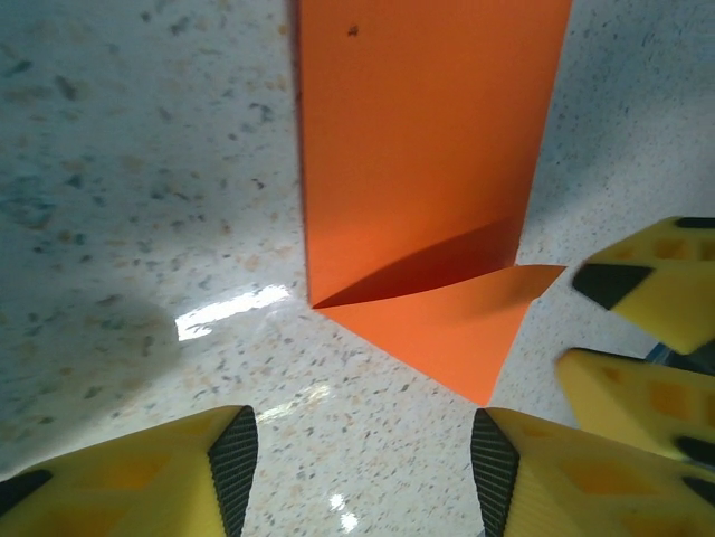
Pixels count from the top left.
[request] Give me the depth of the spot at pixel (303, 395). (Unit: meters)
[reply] 0.134 m
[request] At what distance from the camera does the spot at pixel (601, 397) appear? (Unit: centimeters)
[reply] 12.7 cm
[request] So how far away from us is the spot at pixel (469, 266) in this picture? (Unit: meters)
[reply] 0.170 m
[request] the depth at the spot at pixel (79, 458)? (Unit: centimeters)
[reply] 6.7 cm
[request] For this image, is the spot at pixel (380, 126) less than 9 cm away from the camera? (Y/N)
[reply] N
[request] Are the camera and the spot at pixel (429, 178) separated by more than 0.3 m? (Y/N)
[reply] N
